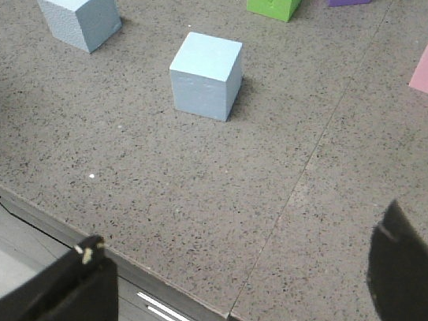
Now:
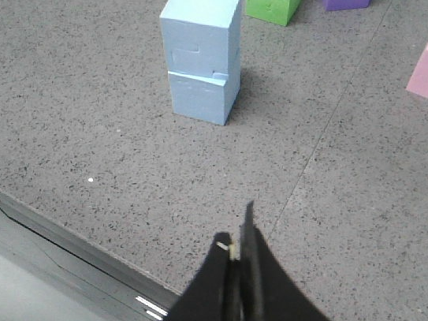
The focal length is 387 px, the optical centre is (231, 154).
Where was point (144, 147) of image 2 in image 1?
[145, 143]
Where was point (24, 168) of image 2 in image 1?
[25, 164]
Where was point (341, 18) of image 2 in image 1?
[344, 14]
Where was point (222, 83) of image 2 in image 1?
[224, 78]
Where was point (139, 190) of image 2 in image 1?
[140, 186]
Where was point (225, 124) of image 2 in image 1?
[227, 120]
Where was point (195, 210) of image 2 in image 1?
[197, 207]
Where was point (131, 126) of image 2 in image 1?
[132, 122]
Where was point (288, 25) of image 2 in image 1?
[290, 21]
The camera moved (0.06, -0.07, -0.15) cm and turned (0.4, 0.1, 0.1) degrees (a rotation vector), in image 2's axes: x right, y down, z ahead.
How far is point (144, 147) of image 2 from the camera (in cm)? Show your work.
Match in image 1: (145, 143)
Lens distortion: small
With the camera's turn undone = (145, 143) rotated by (-0.4, -0.1, -0.1) degrees = (144, 146)
Shift in y = 146 − 147 = -1 px, too small to triangulate
Depth ≈ 40.0 cm
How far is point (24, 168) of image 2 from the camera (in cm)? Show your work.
Match in image 1: (25, 164)
Lens distortion: small
With the camera's turn undone = (25, 164) rotated by (-0.4, -0.1, -0.1) degrees = (24, 167)
Shift in y = 167 − 168 = -1 px, too small to triangulate
Depth ≈ 38.3 cm
